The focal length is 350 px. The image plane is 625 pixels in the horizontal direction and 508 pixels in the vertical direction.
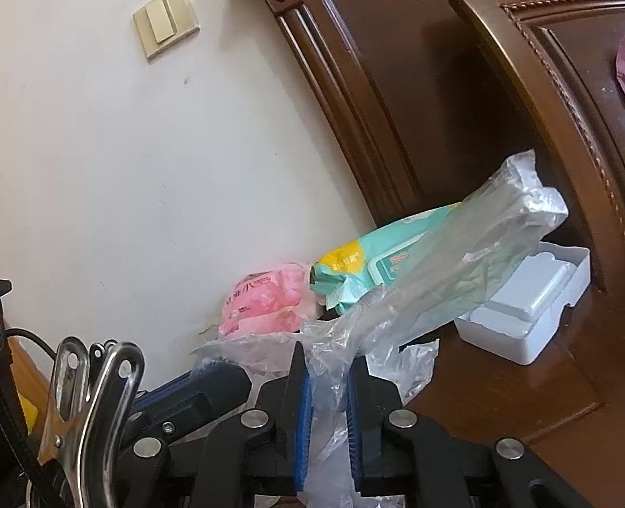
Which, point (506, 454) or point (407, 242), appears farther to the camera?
point (407, 242)

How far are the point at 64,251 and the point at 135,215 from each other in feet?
0.643

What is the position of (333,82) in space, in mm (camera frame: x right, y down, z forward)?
(22, -193, 357)

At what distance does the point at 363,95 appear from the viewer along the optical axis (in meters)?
0.362

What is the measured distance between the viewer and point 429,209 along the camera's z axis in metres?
0.409

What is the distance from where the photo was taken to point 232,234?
0.482 meters

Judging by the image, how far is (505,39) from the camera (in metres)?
0.238

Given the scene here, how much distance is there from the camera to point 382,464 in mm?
66

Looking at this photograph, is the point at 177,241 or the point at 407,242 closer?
the point at 407,242

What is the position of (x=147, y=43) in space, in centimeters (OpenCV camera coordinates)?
(-23.4, -29.3, 38.3)

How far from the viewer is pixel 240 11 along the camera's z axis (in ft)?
1.206

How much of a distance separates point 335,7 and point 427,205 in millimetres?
266

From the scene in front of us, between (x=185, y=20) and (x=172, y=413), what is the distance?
0.469 m

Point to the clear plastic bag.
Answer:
(465, 249)

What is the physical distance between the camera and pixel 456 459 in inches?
2.36

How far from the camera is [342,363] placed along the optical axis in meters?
0.106

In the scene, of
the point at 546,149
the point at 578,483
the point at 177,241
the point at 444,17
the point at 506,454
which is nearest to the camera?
the point at 506,454

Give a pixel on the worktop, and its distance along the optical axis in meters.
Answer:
(529, 408), 0.170 meters

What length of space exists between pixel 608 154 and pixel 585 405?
21.7 centimetres
